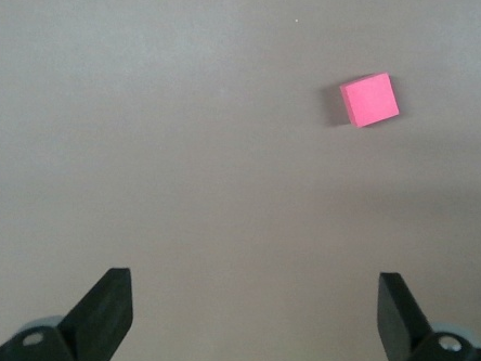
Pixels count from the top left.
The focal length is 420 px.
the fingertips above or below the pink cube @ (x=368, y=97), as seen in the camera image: below
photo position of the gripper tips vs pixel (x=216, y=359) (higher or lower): higher
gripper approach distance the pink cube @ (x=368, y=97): 41.4 cm
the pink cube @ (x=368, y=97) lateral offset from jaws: 12.8 cm to the right
